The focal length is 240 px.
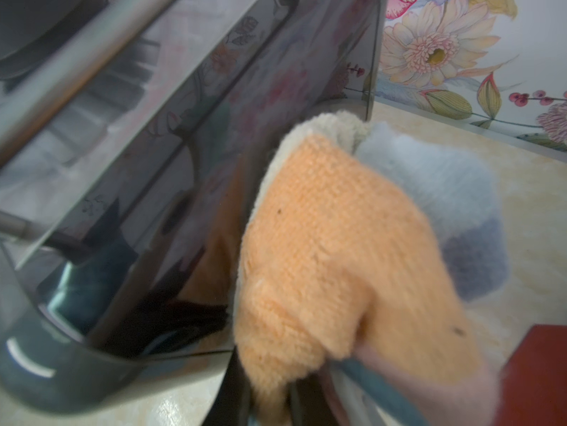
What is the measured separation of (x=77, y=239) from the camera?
63 mm

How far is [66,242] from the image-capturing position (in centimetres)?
6.1

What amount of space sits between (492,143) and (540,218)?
0.316 ft

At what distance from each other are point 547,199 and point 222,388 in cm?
40.0

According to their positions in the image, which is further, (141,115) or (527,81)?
(527,81)

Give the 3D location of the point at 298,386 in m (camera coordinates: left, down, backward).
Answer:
(-0.004, 0.042, -0.064)

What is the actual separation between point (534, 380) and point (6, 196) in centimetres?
31.2

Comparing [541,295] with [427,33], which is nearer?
[541,295]

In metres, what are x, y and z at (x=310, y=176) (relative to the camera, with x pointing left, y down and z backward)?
(-0.007, -0.009, -0.063)

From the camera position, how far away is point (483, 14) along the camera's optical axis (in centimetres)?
25.9

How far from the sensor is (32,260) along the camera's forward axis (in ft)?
0.191

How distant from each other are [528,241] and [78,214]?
0.396 metres

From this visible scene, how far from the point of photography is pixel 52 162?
5.9cm

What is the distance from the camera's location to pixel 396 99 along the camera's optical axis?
393 millimetres

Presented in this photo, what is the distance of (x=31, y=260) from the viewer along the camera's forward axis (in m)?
0.058

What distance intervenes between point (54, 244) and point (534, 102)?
445mm

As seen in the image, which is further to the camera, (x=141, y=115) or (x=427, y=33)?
(x=427, y=33)

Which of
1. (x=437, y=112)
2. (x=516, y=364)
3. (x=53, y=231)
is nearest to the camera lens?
(x=53, y=231)

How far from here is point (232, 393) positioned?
6.2 cm

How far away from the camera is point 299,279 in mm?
62

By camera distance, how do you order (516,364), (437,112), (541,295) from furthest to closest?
(437,112), (541,295), (516,364)

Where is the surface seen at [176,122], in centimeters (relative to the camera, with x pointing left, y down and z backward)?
(3.3, -2.6, -7.1)

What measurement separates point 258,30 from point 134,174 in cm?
6.1
